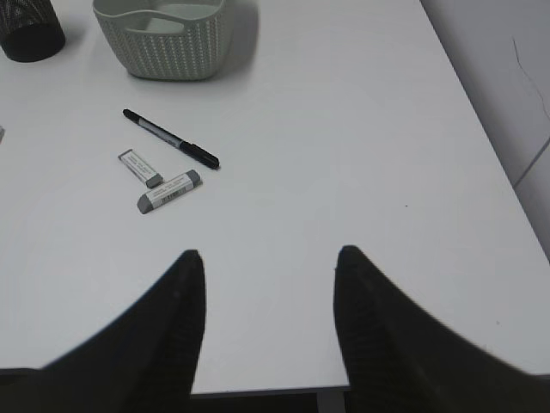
Q: Need depth of pixel (278, 284) from the camera.
A: 36.3 cm.
Q: Need depth of the basket at (161, 38) from the camera.
A: 46.5 cm.
Q: Need depth of pixel (26, 176) from the camera.
A: 43.2 cm.
Q: Need depth of pixel (235, 156) from the camera.
A: 45.2 cm.
